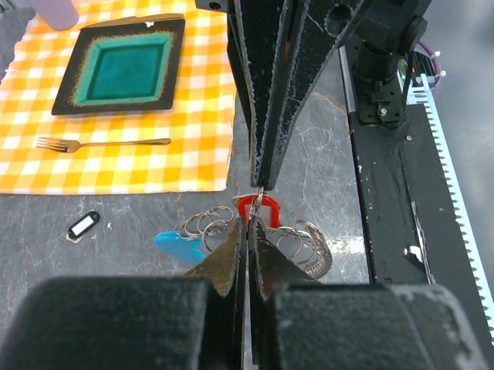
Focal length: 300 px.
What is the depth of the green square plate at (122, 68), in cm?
54.9
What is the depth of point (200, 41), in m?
0.55
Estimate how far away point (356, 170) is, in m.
0.43
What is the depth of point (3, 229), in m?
0.44
